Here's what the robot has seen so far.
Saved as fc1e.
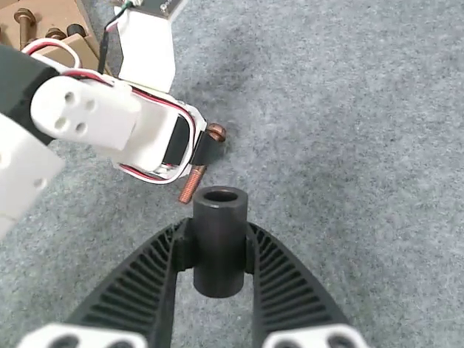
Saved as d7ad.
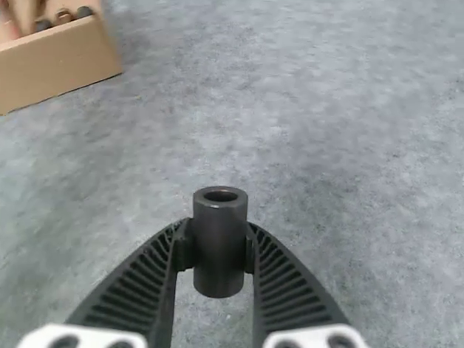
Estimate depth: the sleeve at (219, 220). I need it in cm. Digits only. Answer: 11.6
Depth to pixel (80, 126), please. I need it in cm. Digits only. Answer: 31.5
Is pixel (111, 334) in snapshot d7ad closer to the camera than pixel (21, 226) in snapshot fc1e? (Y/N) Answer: Y.
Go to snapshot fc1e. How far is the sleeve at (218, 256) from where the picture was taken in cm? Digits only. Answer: 11.9
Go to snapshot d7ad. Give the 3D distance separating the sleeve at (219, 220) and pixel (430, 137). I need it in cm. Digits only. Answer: 26.4
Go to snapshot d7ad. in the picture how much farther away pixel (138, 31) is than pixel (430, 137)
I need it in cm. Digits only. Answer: 5.9
